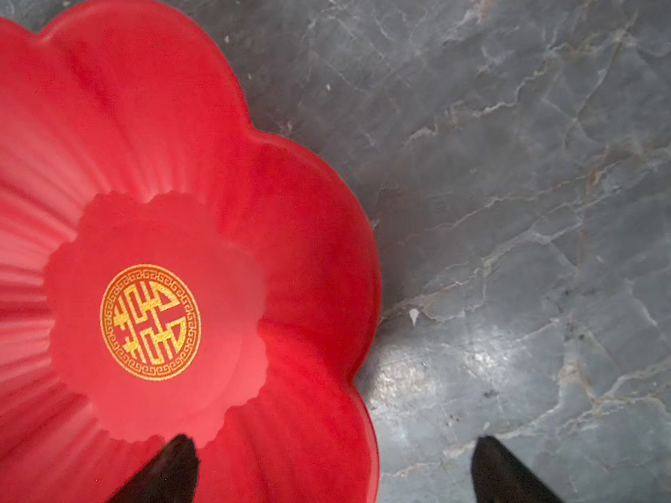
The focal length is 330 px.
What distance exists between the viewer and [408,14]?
0.496ft

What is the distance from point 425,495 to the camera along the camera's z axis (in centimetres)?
16.7

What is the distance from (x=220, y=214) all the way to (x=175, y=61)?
62 millimetres

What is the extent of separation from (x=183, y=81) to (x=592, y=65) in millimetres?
168

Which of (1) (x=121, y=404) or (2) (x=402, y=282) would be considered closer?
(2) (x=402, y=282)

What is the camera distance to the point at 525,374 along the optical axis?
0.16 metres

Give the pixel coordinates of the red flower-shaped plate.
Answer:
(317,193)

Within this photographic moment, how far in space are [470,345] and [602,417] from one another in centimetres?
6.6

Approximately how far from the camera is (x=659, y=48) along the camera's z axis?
0.14 m

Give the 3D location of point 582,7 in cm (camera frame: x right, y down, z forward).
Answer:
(10.3, -9.5, 14.0)

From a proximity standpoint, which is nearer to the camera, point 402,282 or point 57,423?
point 402,282

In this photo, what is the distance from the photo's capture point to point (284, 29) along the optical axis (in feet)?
0.53

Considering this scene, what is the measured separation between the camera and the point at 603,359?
150 millimetres

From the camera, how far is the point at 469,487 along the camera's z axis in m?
0.16

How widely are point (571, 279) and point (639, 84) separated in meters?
0.08

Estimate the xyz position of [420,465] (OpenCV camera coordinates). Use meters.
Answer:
(0.043, 0.102, 0.166)

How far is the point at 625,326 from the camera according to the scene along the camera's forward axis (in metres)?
0.15

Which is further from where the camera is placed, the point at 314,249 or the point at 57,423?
the point at 57,423
